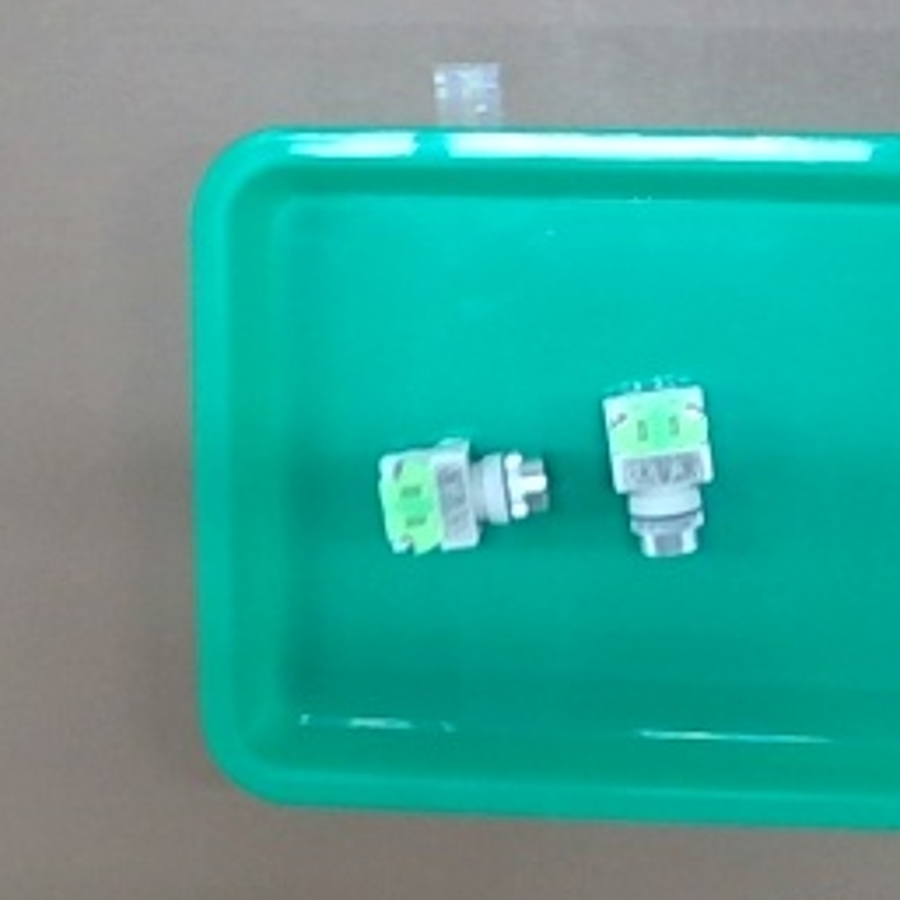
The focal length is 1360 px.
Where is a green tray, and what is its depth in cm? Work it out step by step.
Location: (873, 306)
Opposite edges: (635, 818), (648, 135)
Size in the image = √((648 − 635)² + (818 − 135)²) = 683 px
Actual size ≈ 26.3 cm
Distance from the camera = focal length × actual size ÷ size in the image = 1360 × 26.3 ÷ 683 = 52.4 cm
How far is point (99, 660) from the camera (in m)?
0.568
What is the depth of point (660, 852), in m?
0.568
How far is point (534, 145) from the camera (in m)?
0.492
